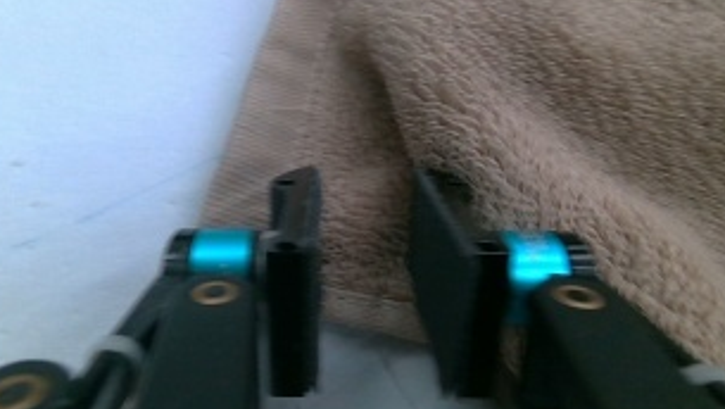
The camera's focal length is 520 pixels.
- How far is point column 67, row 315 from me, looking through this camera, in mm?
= 95
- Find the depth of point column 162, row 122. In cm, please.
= 11.6
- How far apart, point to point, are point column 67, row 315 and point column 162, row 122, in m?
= 0.047
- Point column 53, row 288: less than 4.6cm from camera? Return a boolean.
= False
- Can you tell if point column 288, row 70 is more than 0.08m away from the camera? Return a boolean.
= True
